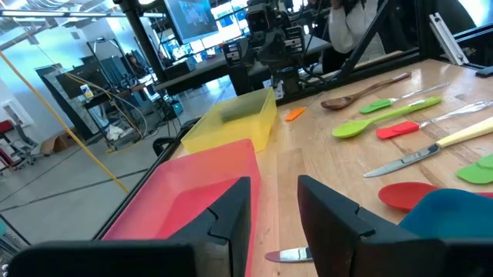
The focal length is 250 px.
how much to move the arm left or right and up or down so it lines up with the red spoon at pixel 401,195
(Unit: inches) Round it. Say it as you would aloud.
Right: six inches; down: four inches.
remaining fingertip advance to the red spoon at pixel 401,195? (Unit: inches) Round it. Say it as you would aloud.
Six inches.
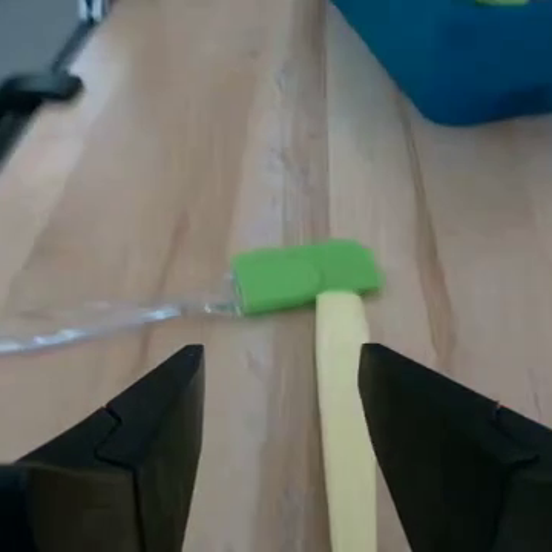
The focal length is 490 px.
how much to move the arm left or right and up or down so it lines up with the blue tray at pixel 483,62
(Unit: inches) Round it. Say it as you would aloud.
Right: five inches; up: three inches.
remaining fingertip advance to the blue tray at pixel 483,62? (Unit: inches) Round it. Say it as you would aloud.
Seven inches.
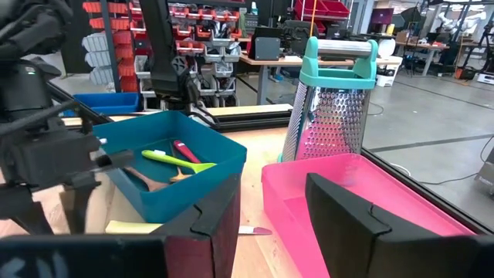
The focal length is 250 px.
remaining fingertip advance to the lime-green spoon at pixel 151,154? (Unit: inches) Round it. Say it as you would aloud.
Thirteen inches.
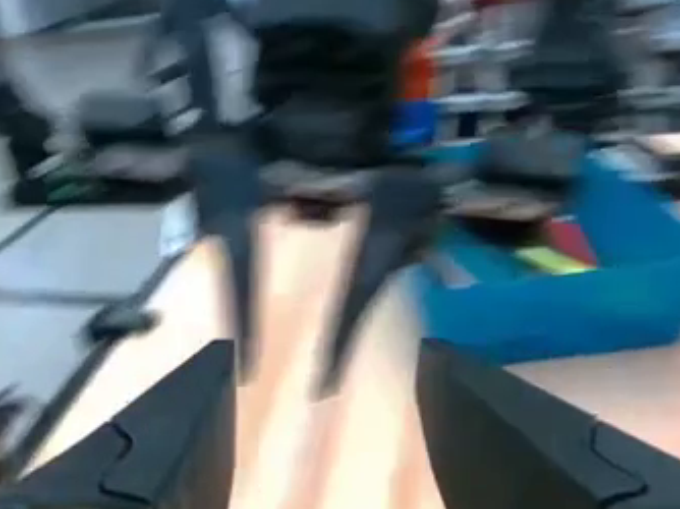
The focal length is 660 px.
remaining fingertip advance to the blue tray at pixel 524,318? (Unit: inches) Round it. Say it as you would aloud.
Eleven inches.
